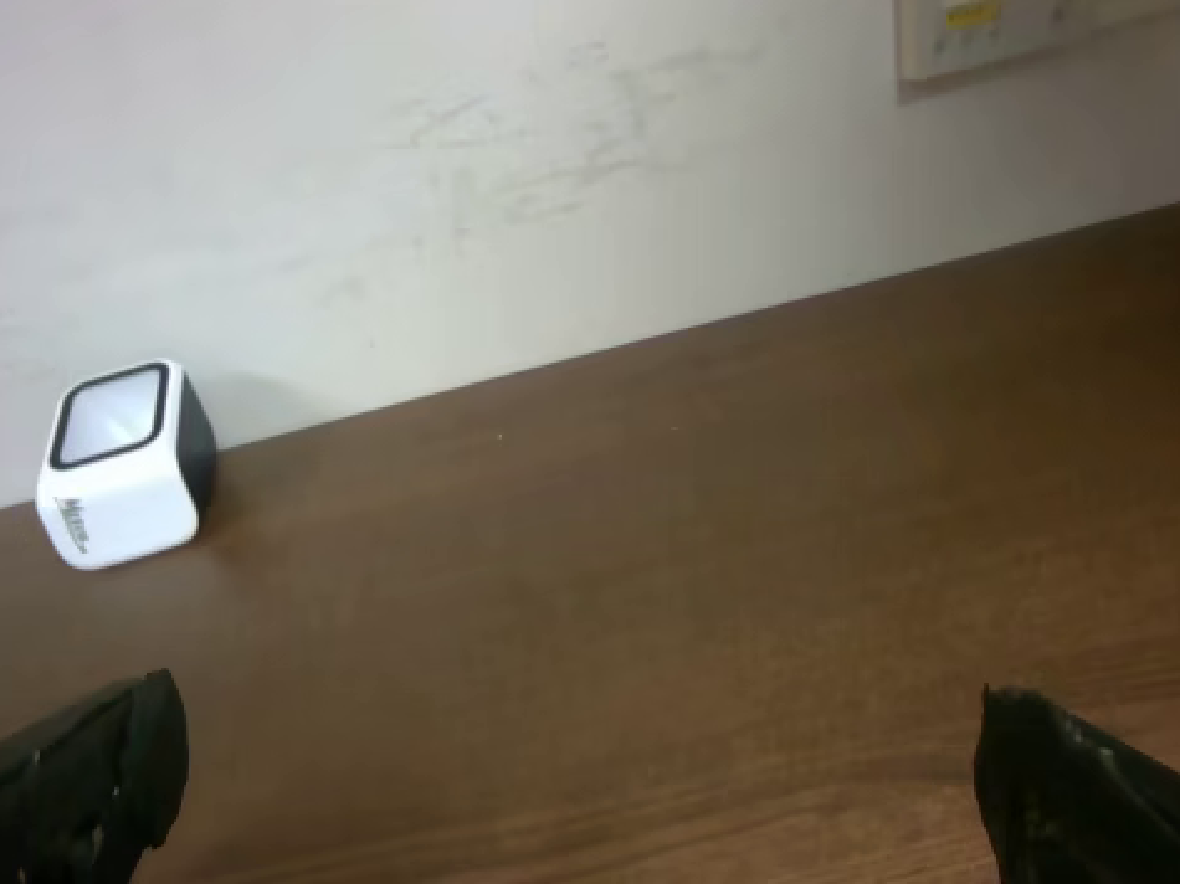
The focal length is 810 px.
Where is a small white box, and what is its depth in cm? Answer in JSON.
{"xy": [130, 458], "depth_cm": 49.7}
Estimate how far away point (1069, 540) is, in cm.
34.7
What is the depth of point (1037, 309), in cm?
53.7
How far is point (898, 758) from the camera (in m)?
0.28
